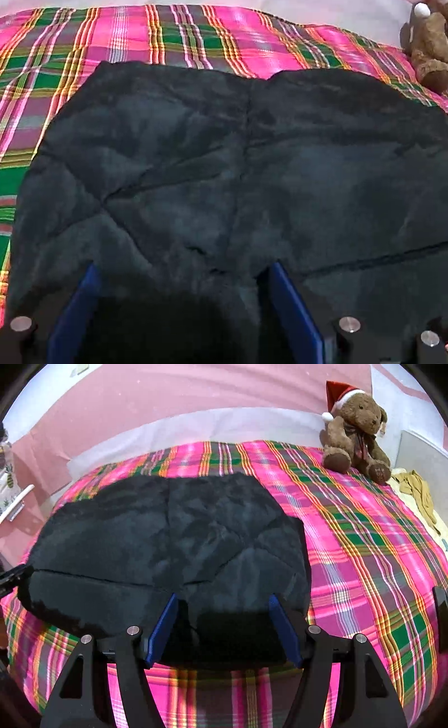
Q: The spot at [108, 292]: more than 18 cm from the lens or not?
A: No
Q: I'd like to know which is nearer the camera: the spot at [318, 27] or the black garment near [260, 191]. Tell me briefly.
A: The black garment near [260, 191].
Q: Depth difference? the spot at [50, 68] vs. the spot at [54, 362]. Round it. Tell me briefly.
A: I'd say 31 cm.
